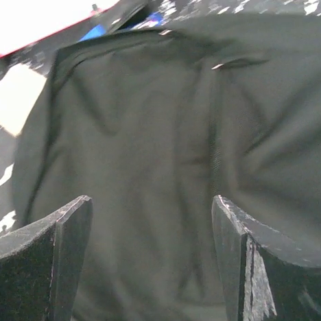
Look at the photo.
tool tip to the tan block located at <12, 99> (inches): 13.2
